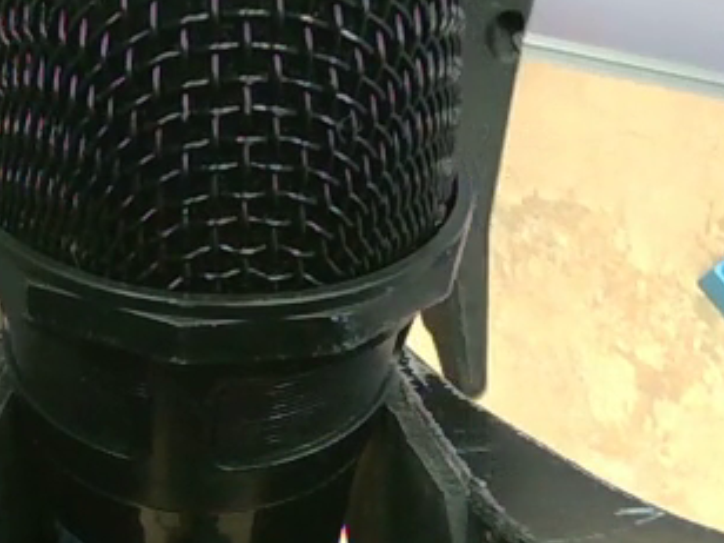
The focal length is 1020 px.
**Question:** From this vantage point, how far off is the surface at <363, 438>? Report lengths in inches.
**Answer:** Its depth is about 4.2 in.

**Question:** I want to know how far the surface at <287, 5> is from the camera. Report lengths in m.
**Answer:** The camera is 0.073 m from the surface at <287, 5>.

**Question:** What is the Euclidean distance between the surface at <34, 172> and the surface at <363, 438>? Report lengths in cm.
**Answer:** 4.4 cm or so.

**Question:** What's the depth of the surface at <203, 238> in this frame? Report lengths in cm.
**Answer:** Estimated at 7.9 cm.

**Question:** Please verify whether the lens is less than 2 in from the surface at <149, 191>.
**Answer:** nope

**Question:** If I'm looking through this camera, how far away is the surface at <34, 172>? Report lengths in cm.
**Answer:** Roughly 8.1 cm from the viewpoint.

